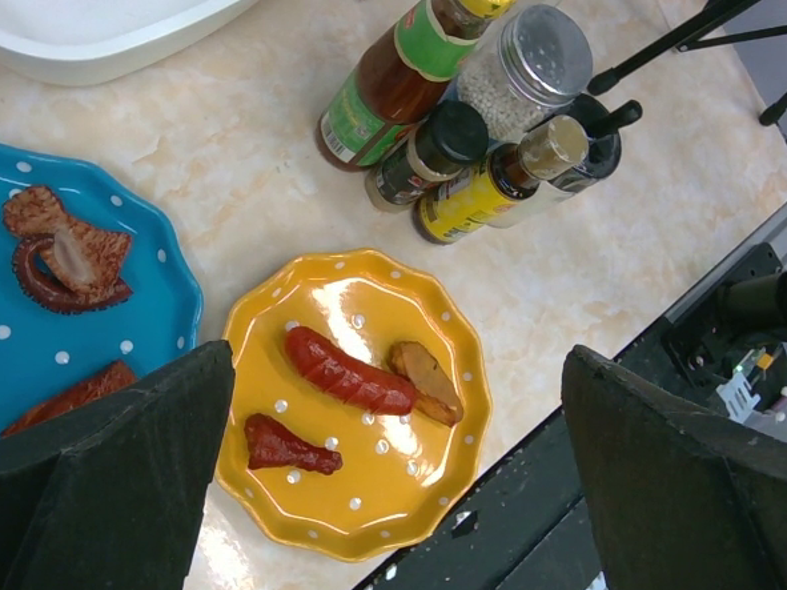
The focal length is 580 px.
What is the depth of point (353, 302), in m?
0.397
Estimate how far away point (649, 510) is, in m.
0.098
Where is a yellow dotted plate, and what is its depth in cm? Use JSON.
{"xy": [356, 512], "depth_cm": 36.9}
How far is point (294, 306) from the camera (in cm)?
37.9
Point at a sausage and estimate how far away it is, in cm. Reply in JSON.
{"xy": [368, 388], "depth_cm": 35.9}
